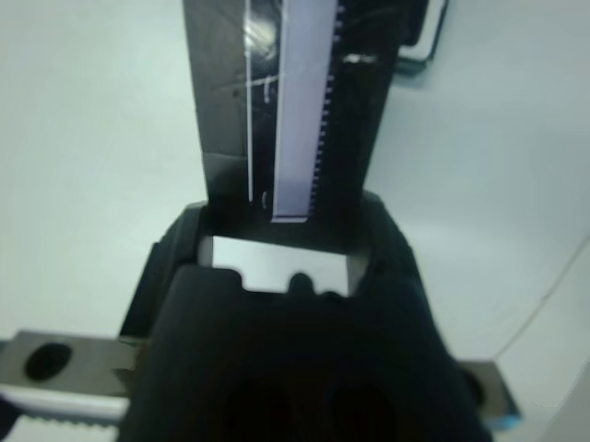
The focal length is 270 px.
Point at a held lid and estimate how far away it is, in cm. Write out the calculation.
Pixel: (287, 92)
Opposite edges: (196, 113), (381, 113)
Size in pixels = 381 - 196 = 185 px
Real size ≈ 5.5 cm
Depth = focal length * real size / size in pixels = 270 * 5.5 / 185 = 8.0 cm
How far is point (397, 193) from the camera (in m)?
0.19
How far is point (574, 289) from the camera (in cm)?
19.8
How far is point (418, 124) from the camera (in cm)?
17.8
